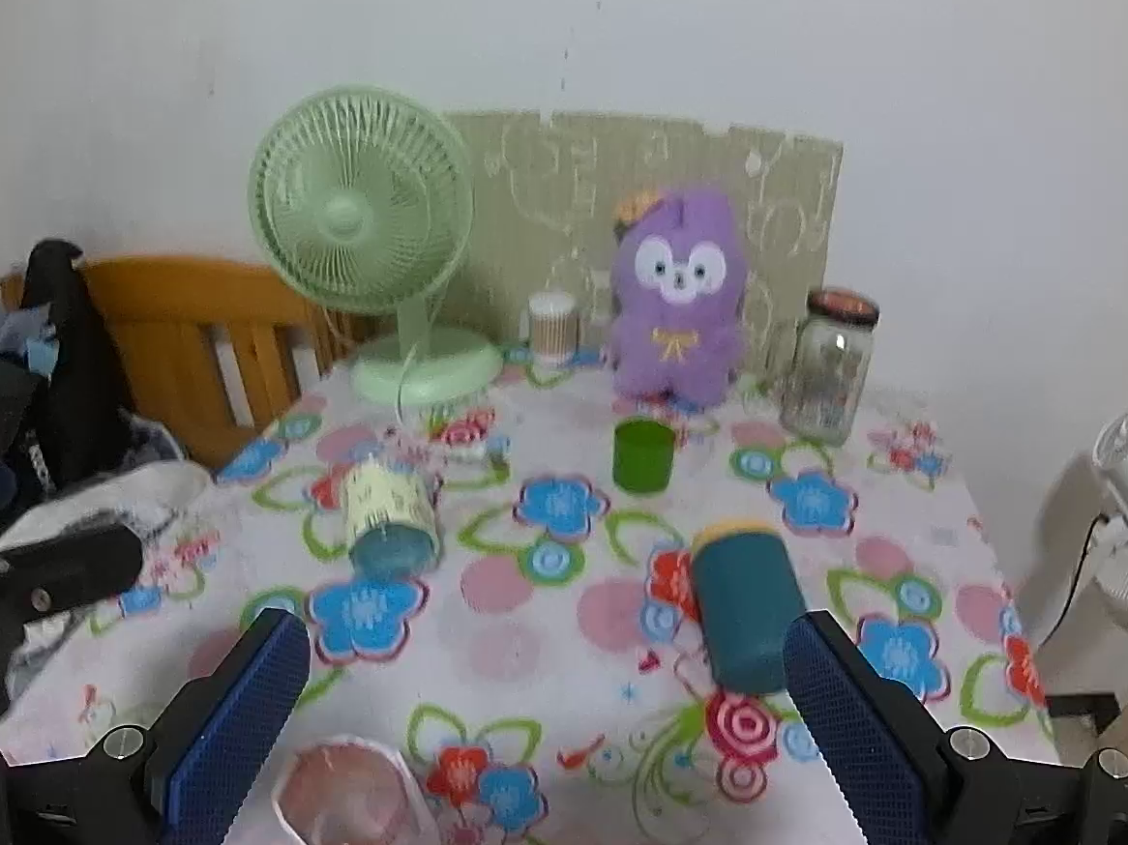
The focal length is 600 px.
Query: The green cup at 643,444 width?
(1) 4.9 centimetres
(2) 2.9 centimetres
Result: 1
Query: Guess how far the green cup at 643,444 is from the lens.
(1) 69.1 centimetres
(2) 144.2 centimetres
(3) 99.8 centimetres
(4) 47.8 centimetres
Result: 4
